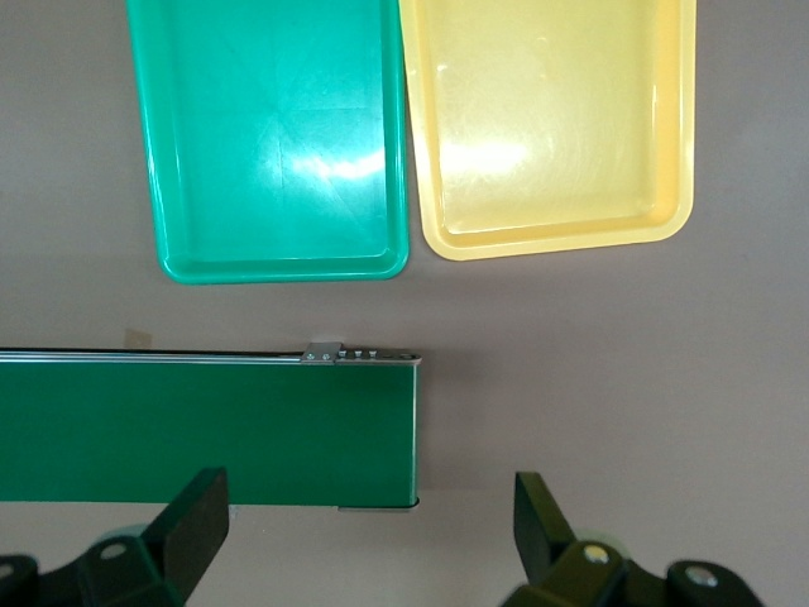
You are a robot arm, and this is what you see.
If this photo were rotated 90 degrees clockwise, would the green tray at pixel (x=273, y=98) end up nearer the top or bottom?
top
If the wrist turned the camera away from the yellow tray at pixel (x=551, y=106), would it be turning left or right?
left
